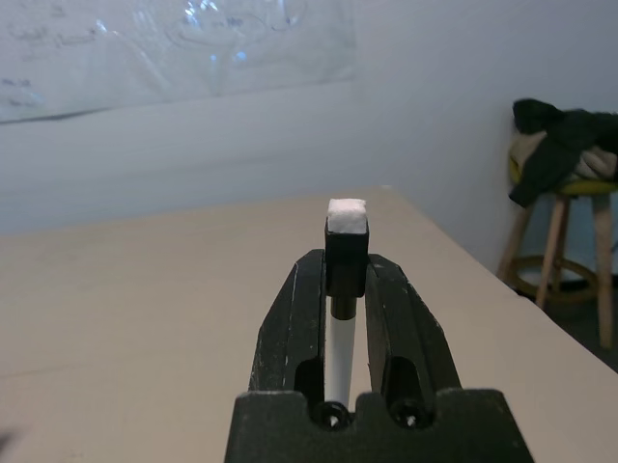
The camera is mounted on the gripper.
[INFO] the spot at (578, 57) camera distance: 1.4 m.
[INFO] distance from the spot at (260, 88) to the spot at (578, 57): 1.2 m.
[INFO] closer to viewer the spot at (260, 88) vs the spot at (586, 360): The spot at (586, 360).
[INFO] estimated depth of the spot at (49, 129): 1.3 m.
